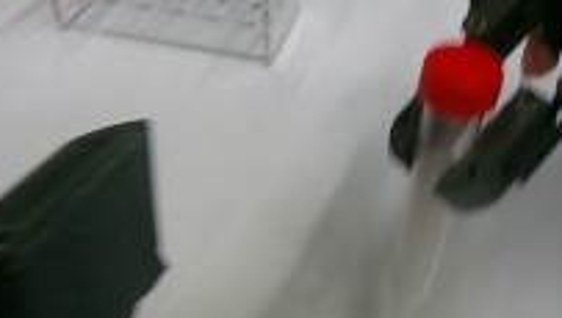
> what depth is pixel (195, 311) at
~10.8 inches
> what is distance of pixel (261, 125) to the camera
~14.3 inches
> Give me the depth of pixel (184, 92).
~15.2 inches
